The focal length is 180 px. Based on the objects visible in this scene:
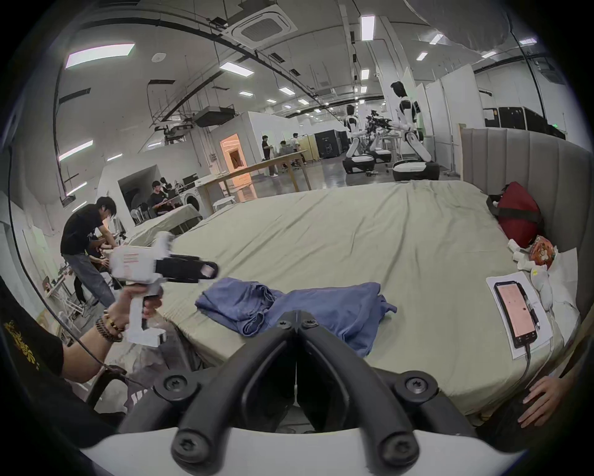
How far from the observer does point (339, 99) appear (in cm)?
637.3

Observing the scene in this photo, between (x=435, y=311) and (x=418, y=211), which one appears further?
(x=418, y=211)

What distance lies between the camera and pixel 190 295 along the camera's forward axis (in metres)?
0.471

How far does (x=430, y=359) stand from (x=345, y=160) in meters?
3.965

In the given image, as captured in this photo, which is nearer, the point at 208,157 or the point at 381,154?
the point at 381,154

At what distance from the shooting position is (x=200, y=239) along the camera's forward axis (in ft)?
3.049

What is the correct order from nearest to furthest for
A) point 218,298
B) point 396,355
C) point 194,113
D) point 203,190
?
point 396,355 < point 218,298 < point 203,190 < point 194,113

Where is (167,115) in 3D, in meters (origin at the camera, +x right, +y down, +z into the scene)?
(-4.505, -4.241, 3.967)

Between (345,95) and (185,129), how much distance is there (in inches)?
291.09

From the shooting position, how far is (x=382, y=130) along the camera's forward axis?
3656mm

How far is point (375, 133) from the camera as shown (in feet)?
12.725

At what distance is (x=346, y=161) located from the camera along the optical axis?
3520 millimetres

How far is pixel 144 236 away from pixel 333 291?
2.064 metres

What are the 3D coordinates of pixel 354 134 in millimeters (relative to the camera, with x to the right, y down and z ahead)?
(1204, -2180, 3152)

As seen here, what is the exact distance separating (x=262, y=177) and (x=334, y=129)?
399.8 cm

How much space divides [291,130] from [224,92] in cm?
369.0

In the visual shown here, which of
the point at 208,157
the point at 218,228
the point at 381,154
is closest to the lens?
the point at 218,228

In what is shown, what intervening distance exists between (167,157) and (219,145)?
95.35 inches

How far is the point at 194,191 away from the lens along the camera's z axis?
2.603m

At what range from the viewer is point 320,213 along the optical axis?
79.6cm

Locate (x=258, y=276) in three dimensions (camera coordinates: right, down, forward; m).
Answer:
(-0.111, 0.110, 0.490)

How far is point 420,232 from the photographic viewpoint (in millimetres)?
467

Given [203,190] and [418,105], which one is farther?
[203,190]
